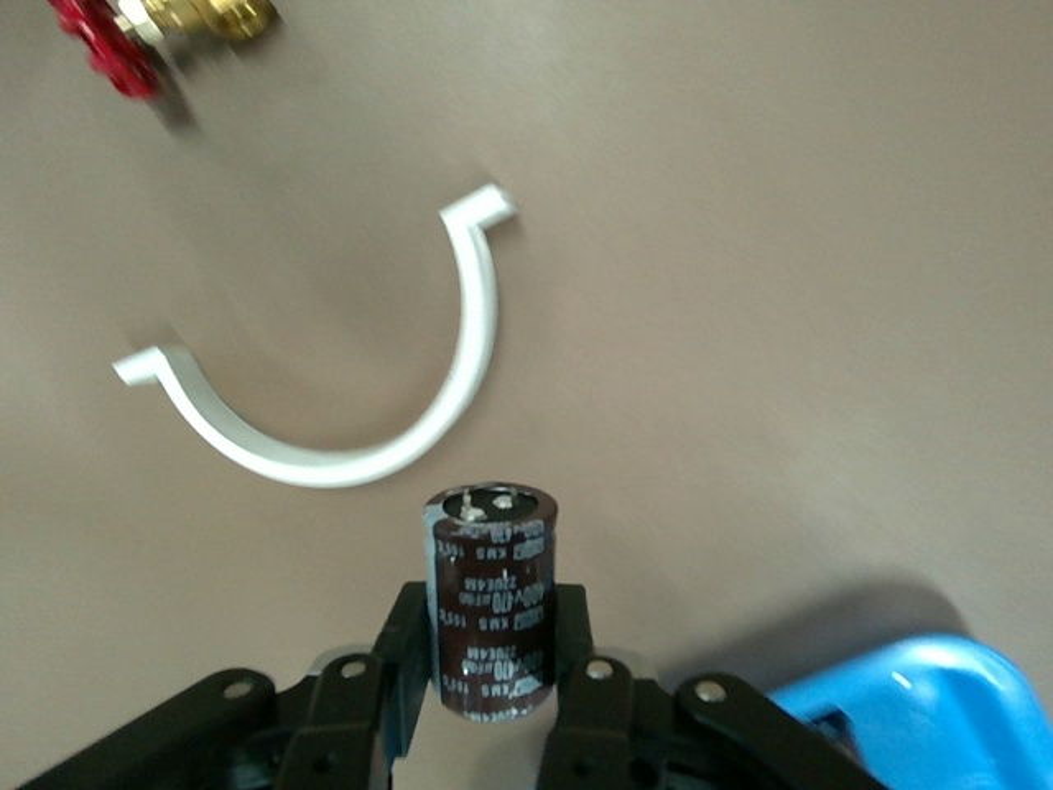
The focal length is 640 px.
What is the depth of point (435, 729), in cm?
34.1
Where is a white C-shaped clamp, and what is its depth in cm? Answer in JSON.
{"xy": [170, 366], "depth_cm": 29.3}
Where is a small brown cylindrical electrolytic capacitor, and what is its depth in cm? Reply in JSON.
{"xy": [491, 530], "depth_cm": 13.2}
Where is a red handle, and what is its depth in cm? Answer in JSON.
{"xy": [119, 58], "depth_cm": 25.5}
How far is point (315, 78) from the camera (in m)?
0.280
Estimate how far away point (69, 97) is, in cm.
29.7
